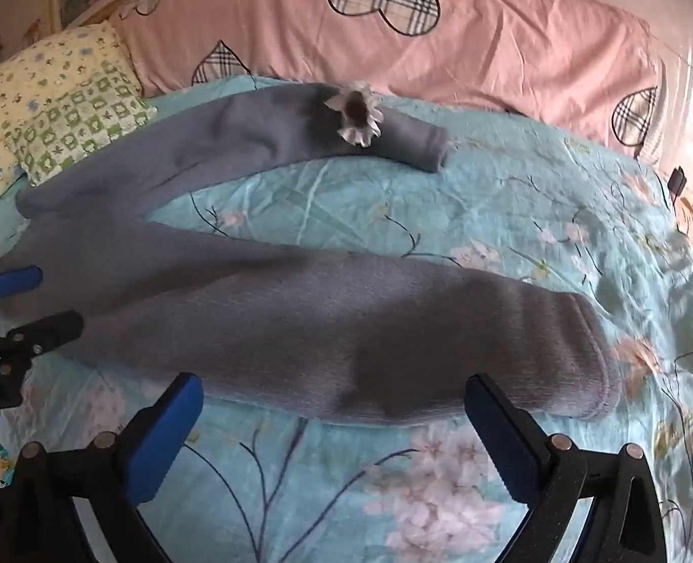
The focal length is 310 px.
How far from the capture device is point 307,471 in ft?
0.391

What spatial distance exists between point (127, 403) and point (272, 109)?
355 millimetres

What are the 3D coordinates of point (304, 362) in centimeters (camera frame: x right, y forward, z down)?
(-2.1, 15.3, 4.1)

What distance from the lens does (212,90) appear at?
525mm

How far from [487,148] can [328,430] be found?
398 millimetres

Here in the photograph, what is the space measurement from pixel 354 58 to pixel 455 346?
557mm

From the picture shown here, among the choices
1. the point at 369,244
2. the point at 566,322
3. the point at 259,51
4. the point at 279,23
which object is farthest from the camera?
the point at 259,51

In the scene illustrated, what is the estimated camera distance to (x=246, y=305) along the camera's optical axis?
0.172 m

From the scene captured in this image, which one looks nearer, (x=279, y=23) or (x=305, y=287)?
(x=305, y=287)

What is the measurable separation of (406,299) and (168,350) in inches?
5.65

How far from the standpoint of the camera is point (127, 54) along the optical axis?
1.645 feet

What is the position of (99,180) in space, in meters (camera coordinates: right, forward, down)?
(-0.312, 0.287, -0.130)

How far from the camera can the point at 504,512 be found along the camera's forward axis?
0.097 metres

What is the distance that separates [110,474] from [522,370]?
15.9 cm

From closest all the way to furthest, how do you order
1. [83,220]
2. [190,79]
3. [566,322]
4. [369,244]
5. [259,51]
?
[566,322]
[369,244]
[83,220]
[259,51]
[190,79]

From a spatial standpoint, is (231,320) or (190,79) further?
(190,79)

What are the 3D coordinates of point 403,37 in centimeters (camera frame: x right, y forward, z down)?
(11.0, 43.2, -44.4)

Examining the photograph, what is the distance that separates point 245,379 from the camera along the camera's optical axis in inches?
5.71

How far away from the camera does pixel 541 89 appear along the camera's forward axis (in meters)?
0.404

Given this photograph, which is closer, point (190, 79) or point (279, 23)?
point (279, 23)

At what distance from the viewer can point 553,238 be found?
0.237 m

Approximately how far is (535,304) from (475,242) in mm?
94

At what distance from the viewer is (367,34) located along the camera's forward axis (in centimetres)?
43.8
